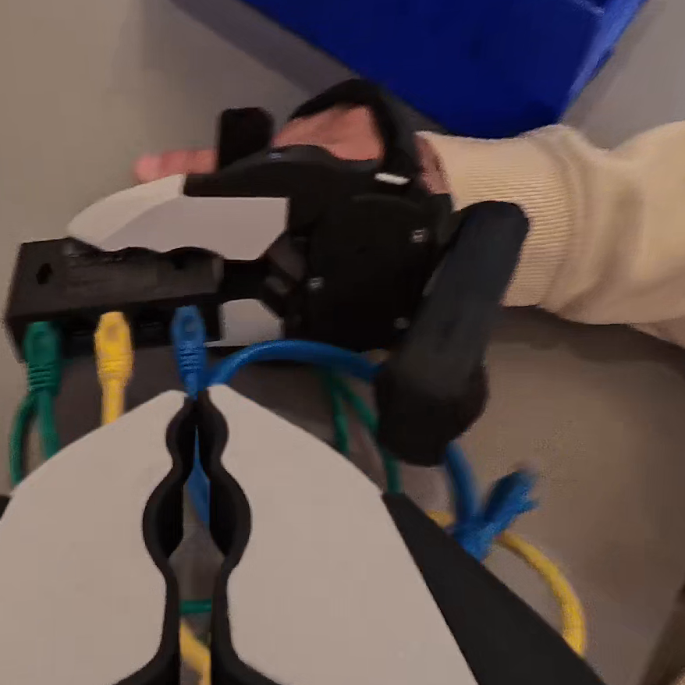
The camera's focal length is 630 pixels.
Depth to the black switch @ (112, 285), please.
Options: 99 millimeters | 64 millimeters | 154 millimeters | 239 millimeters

239 millimeters

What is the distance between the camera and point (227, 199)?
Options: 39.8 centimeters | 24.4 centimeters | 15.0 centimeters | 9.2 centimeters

24.4 centimeters

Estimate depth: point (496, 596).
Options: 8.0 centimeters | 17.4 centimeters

8.0 centimeters

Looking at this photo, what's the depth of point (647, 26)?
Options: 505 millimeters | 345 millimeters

505 millimeters

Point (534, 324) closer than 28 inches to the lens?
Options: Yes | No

Yes

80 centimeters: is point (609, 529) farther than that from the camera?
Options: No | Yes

No

